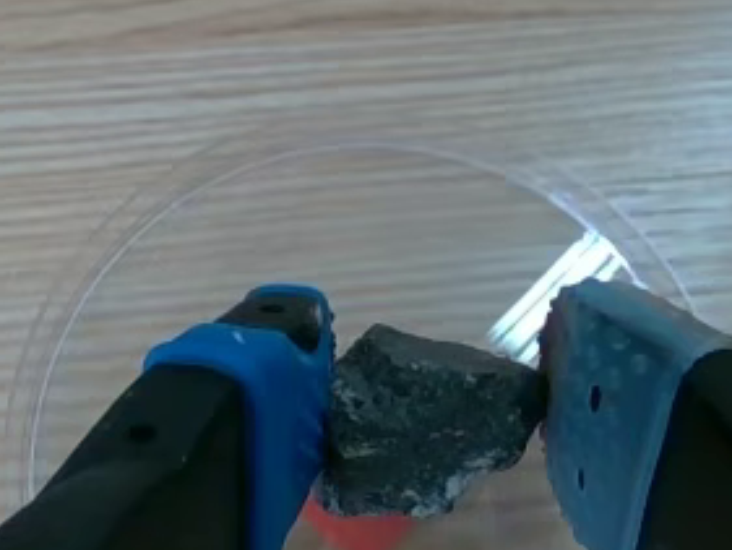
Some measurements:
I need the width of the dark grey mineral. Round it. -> 3 centimetres
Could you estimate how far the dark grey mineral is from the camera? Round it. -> 14 centimetres
